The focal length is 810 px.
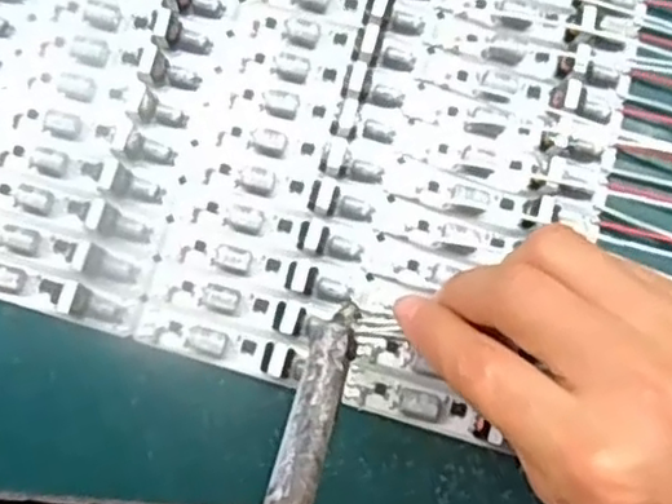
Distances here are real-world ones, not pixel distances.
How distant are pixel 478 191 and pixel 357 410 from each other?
0.088m

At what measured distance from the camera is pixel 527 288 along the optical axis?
0.232m

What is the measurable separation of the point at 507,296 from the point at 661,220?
0.101m

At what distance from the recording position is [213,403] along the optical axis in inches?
11.24

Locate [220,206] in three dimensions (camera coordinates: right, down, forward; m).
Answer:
(-0.043, -0.017, 0.293)

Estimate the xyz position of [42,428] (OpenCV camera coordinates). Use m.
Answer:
(-0.103, 0.061, 0.281)

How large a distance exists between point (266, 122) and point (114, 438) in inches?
4.90

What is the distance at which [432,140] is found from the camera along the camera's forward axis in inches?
11.88

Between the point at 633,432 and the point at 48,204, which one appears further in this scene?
the point at 48,204

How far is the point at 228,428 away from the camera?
28.5cm

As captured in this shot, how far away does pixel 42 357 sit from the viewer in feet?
0.930

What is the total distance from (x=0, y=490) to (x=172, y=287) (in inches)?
3.55

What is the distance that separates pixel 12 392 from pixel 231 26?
15.5 cm

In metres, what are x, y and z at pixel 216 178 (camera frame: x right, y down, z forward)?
(-0.044, -0.027, 0.294)

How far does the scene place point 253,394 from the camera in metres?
0.284

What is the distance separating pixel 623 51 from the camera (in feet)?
1.013

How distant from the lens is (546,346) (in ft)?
0.750

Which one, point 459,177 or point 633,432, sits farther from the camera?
point 459,177

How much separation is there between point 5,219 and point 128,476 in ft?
0.329

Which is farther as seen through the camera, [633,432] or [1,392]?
[1,392]

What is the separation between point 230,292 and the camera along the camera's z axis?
0.284 m
